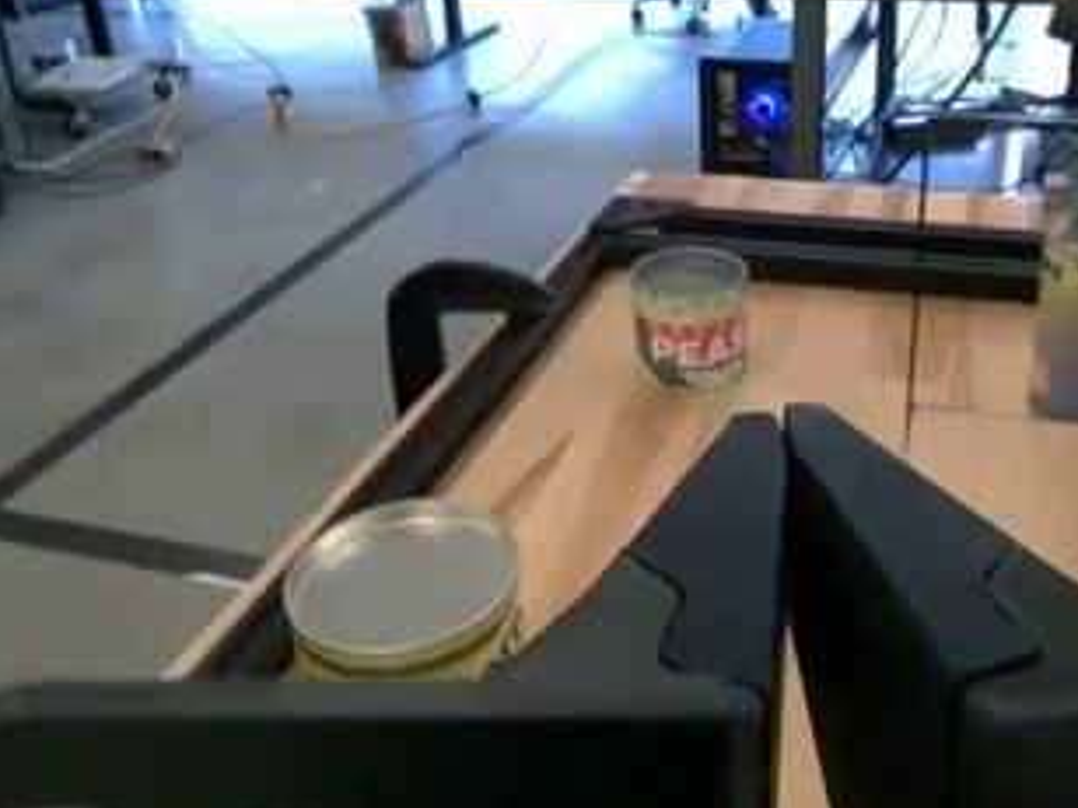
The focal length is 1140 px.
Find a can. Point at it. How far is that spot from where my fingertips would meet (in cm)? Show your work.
Where the fingertips would meet: at (774, 458), depth ≈ 11.0 cm
Can: at (404, 575), depth ≈ 34.0 cm
Ahead = object depth - fingertip depth = 34.0 - 11.0 = 23.0 cm
Right of the fingertips ≈ -9.0 cm
Down from the fingertips ≈ 7.5 cm
Total distance = sqrt(ahead^2 + right^2 + down^2) = sqrt(23.0^2 + (-9.0)^2 + 7.5^2) = 25.8 cm
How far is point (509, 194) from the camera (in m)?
3.31
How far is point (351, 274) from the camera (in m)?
2.83
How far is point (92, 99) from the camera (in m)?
3.88
